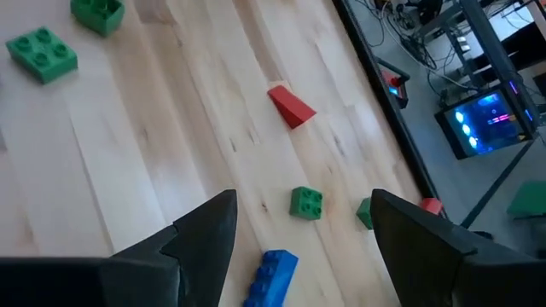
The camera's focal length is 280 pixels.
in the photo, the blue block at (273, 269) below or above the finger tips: below
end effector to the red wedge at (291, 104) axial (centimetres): 27
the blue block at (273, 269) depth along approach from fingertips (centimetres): 11
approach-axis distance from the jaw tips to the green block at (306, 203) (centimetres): 18
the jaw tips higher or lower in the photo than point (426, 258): higher
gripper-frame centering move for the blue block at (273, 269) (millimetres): left by 13, down by 138
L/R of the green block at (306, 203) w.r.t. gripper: right
